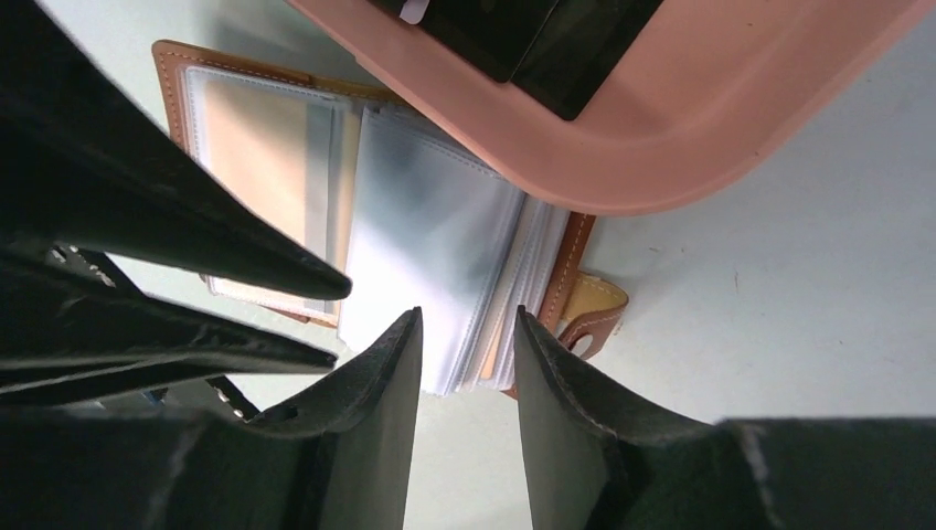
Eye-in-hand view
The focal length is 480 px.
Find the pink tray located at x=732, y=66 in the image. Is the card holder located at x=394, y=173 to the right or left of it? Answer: left
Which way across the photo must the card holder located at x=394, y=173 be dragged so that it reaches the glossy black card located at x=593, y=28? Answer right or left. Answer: right
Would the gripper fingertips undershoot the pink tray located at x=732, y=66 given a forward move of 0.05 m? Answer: No.
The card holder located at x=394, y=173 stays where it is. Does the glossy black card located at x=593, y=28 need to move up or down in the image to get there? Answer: down
